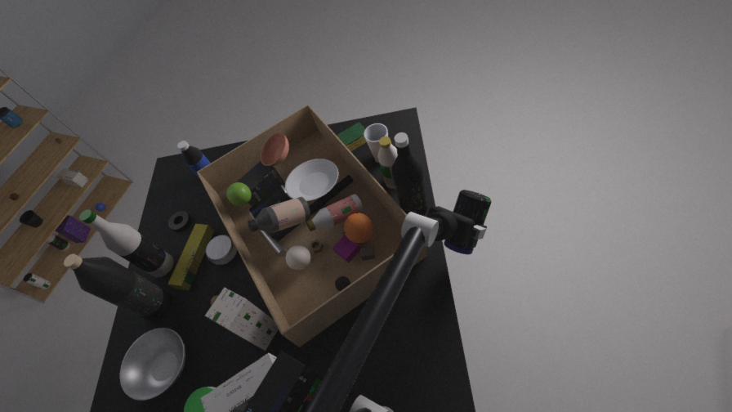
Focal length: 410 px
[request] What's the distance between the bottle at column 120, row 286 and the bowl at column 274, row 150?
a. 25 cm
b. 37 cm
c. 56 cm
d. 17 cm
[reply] c
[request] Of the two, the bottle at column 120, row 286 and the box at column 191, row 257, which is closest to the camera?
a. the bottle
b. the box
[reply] a
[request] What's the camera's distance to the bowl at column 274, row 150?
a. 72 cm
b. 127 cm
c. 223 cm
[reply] b
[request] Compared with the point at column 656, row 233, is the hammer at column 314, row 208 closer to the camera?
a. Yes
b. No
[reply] a
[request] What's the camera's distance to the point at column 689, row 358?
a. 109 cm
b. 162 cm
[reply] b
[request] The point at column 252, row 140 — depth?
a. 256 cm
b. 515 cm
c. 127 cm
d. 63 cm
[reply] c
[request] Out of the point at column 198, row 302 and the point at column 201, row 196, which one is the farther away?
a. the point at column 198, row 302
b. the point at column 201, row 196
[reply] b
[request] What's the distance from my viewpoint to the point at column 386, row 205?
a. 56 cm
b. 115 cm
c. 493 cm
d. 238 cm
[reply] b
